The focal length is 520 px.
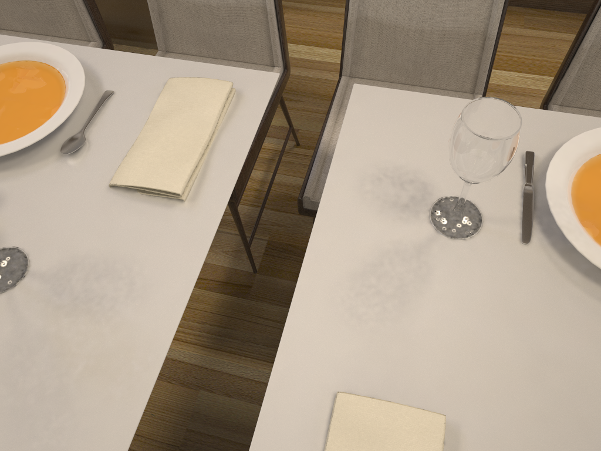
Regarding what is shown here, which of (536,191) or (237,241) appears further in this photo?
(237,241)

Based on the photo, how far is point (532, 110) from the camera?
3.14ft

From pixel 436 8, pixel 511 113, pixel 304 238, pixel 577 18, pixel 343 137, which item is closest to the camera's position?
pixel 511 113

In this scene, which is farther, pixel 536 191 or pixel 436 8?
pixel 436 8

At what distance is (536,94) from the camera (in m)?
2.02

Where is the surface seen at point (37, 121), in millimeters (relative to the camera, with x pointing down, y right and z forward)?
(-155, -495, 981)

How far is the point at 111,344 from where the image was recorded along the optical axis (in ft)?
2.45

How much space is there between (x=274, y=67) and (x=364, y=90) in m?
0.57

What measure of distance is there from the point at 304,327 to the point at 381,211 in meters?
0.23

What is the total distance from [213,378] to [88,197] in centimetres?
77

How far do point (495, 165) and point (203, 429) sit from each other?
110 centimetres

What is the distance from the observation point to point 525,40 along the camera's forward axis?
220 centimetres

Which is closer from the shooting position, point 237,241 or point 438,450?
point 438,450

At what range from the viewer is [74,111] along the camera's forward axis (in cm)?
102

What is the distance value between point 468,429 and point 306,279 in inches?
11.6

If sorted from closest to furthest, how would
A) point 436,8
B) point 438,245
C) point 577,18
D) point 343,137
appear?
1. point 438,245
2. point 343,137
3. point 436,8
4. point 577,18

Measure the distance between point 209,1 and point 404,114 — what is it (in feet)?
2.33

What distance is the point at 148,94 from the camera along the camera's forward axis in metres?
1.04

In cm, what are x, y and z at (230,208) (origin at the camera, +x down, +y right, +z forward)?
(1, -18, 137)

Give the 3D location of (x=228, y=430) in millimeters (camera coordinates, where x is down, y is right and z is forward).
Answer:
(604, -193, 1388)

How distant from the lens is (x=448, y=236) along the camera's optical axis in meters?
0.82

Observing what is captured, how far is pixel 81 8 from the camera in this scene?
1.52m

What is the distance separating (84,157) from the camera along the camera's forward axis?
950mm
